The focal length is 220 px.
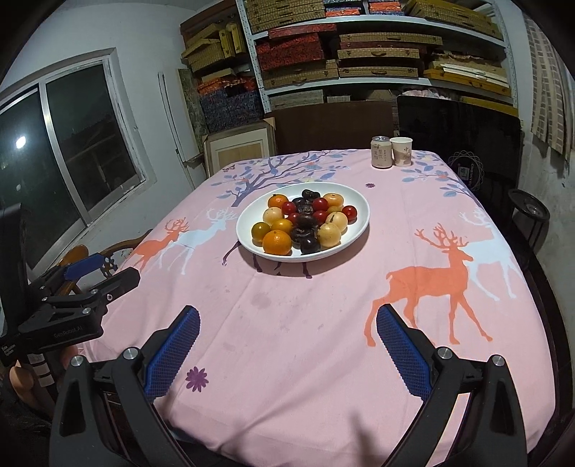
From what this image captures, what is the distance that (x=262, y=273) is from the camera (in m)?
0.361

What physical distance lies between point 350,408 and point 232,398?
129mm

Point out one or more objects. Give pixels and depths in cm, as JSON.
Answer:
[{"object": "can", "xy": [381, 152], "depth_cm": 57.0}, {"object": "paper cup", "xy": [401, 151], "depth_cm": 55.6}]

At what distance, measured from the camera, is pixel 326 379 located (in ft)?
0.679

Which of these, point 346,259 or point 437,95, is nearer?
point 346,259

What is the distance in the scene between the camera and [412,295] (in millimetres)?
263

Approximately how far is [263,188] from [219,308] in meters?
0.403

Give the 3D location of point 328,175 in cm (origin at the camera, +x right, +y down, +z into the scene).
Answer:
(11.5, -20.3, 61.9)

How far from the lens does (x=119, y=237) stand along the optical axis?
113.5 centimetres

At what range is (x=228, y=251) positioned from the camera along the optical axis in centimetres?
42.6

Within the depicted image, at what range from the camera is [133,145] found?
3.834 feet

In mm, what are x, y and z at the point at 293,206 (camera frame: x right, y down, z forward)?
(9, -74, 425)

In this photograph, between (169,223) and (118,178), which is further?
(118,178)

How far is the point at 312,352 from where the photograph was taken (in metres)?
0.237

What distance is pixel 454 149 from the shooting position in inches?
40.78

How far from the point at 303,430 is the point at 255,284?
0.230 meters

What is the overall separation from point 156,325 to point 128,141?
4.948 ft

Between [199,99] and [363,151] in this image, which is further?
[199,99]
